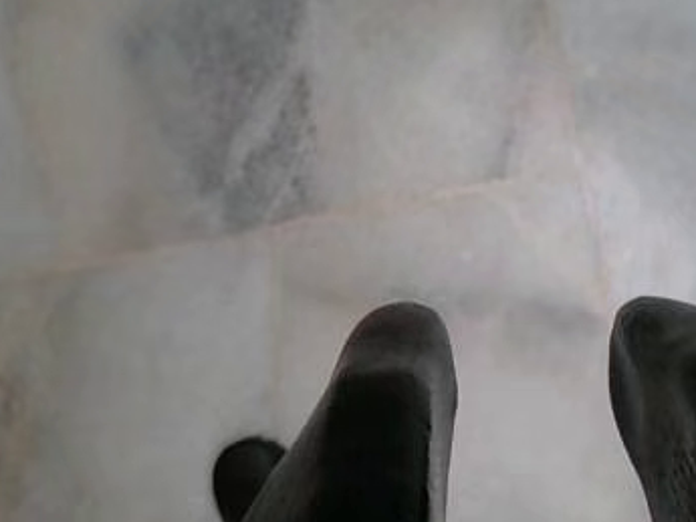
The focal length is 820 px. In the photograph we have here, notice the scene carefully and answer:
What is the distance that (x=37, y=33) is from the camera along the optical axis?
2.322 feet

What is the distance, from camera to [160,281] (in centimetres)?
68.2

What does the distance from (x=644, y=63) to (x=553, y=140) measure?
10.2 centimetres

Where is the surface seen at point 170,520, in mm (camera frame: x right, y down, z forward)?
(-139, 207, 664)

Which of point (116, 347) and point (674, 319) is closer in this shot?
point (674, 319)

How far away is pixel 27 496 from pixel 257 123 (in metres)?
0.351

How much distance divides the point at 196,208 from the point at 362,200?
13.5 cm

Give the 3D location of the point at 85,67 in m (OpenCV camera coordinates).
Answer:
(-0.214, -0.160, 0.701)

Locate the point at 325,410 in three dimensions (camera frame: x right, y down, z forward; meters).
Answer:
(-0.002, 0.016, 0.085)

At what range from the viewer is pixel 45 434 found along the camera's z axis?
0.679 meters

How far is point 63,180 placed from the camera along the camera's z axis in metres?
0.695

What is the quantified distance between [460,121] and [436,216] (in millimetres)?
82

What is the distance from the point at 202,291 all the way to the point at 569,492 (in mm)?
340

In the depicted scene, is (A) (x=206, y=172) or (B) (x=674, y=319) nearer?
(B) (x=674, y=319)

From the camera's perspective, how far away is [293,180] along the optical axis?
0.680 metres

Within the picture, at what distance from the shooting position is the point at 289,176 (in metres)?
0.680

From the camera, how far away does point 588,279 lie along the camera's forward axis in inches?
25.65

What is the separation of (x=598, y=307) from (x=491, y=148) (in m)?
0.159

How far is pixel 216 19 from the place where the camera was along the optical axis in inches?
27.32

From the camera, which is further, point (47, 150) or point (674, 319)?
point (47, 150)

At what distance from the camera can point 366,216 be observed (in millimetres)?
672
